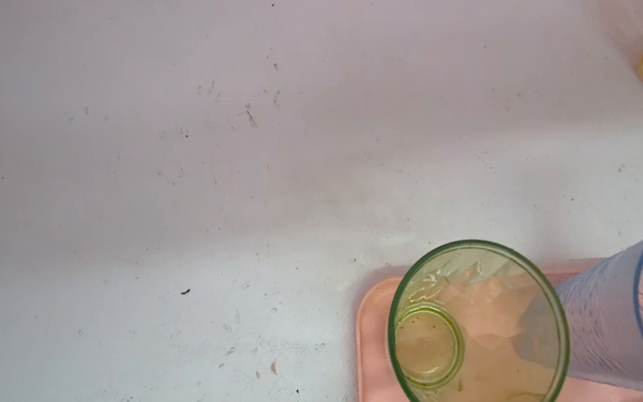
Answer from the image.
Between the point at (430, 40) and the point at (201, 286), which is nearer the lens?
The point at (201, 286).

Could you figure out which of the point at (20, 157) and the point at (58, 399) is farther away?
The point at (20, 157).

Estimate the distance that separates the point at (393, 92) and the point at (201, 286). Answer in centimeters.
22.6 cm.

